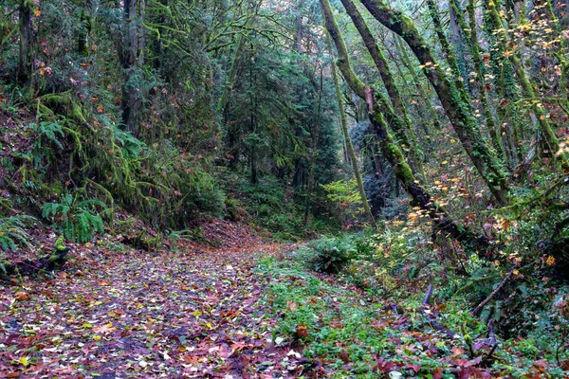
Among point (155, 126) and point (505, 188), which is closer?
point (505, 188)

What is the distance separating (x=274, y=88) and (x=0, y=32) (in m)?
14.6

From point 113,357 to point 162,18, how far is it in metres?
14.1

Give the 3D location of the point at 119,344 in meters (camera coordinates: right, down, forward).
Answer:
(-1.77, 1.67, 4.96)

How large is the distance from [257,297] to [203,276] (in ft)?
6.24

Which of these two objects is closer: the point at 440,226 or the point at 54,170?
the point at 440,226

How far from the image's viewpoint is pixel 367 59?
21469 millimetres

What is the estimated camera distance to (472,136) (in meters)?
7.42

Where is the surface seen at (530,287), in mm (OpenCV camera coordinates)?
(3256, 1298, 6102)

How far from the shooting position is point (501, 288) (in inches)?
250

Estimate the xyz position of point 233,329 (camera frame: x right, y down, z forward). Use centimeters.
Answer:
(-62, 172, 567)

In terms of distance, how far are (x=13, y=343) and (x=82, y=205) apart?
635 centimetres

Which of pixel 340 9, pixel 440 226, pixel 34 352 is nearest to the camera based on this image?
pixel 34 352

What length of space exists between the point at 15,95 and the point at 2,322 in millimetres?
6987

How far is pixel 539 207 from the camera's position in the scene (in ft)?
19.3

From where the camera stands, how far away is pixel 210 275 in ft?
28.3

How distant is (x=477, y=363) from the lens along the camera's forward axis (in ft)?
12.7

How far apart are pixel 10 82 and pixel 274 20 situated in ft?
37.5

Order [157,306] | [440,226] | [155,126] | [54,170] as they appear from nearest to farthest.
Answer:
1. [157,306]
2. [440,226]
3. [54,170]
4. [155,126]

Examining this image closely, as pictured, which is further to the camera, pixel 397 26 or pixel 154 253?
pixel 154 253

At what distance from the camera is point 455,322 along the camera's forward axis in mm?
5641

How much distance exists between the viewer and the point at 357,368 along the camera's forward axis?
4.03 metres

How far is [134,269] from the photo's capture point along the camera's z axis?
881 cm
